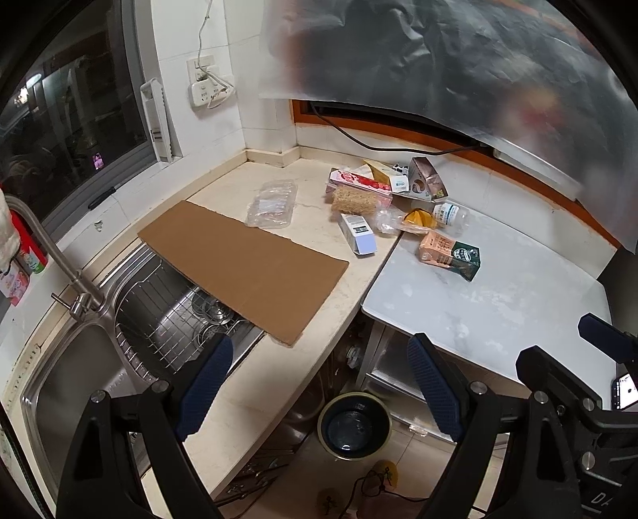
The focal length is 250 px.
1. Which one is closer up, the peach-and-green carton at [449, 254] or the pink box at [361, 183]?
the peach-and-green carton
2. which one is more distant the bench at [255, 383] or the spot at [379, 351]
the spot at [379, 351]
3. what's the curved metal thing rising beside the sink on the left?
a faucet
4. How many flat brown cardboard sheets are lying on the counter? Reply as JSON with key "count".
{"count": 1}
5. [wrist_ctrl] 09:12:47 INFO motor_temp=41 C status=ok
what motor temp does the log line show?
The log shows a motor temperature of 41 C.
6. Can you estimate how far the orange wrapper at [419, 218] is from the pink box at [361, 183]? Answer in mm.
138 mm
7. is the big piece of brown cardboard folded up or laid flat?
laid flat
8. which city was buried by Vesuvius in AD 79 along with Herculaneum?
Pompeii was buried along with Herculaneum in AD 79.
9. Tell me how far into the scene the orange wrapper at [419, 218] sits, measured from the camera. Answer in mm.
416 mm
